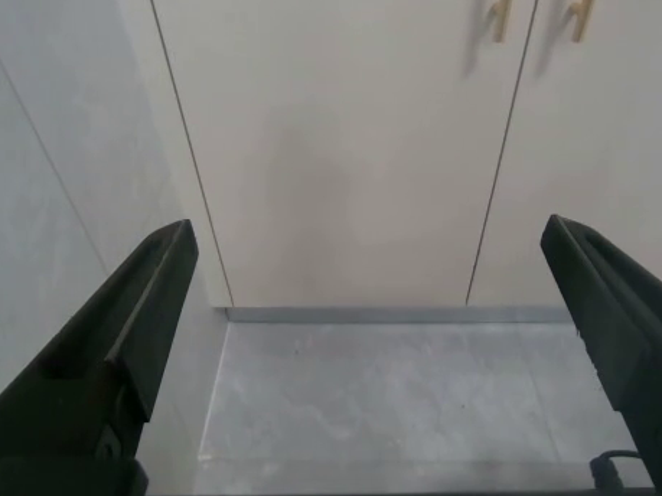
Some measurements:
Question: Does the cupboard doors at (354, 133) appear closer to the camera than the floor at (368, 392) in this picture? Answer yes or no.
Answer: Yes

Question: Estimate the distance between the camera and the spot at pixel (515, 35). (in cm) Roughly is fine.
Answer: 51 cm

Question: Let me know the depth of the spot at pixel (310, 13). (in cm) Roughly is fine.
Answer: 50 cm

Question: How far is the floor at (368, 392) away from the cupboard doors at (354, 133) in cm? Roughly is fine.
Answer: 46 cm

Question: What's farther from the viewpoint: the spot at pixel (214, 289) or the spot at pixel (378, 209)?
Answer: The spot at pixel (214, 289)

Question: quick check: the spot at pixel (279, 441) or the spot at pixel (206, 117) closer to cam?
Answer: The spot at pixel (206, 117)

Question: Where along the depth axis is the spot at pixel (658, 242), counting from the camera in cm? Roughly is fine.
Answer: 72 cm

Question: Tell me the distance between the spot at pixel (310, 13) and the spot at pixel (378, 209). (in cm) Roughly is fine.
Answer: 28 cm

